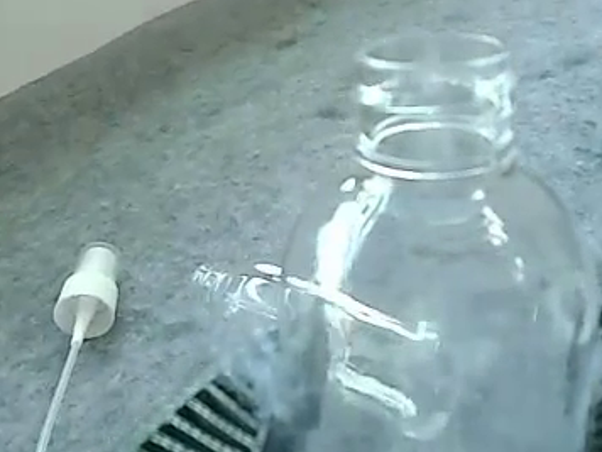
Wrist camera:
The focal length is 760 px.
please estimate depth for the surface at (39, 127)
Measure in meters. 0.471 meters from the camera.
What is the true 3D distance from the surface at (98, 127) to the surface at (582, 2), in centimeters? I'd say 32.9 centimeters.
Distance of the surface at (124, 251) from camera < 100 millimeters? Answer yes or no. No.
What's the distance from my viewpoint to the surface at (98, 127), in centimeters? The depth is 46.2 centimeters.
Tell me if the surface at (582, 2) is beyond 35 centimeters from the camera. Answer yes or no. Yes.
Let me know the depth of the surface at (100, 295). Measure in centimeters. Looks like 30.8 centimeters.
